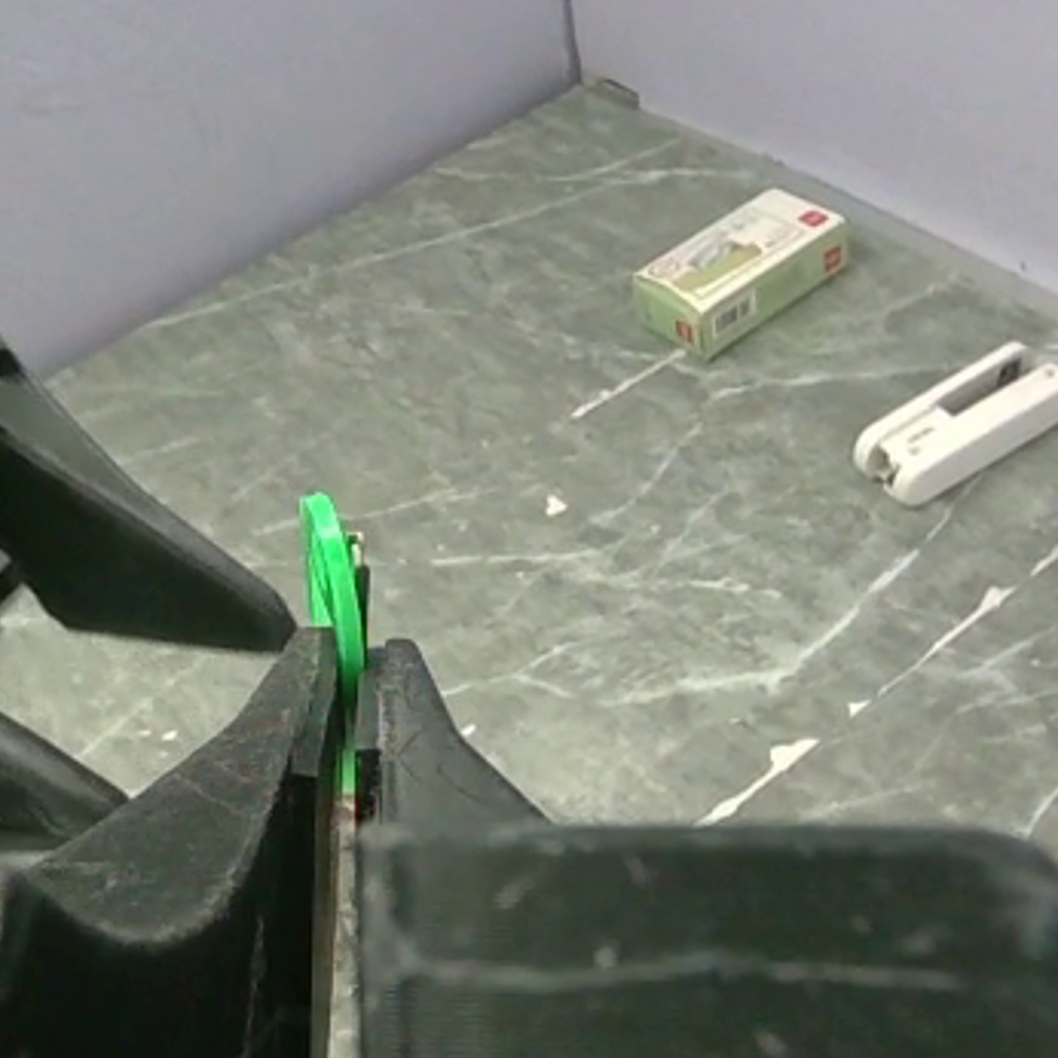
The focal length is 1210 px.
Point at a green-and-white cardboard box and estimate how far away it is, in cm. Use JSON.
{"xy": [707, 292], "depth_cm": 64.7}
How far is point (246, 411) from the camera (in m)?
0.721
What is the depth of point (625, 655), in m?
0.546
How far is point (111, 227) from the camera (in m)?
0.783
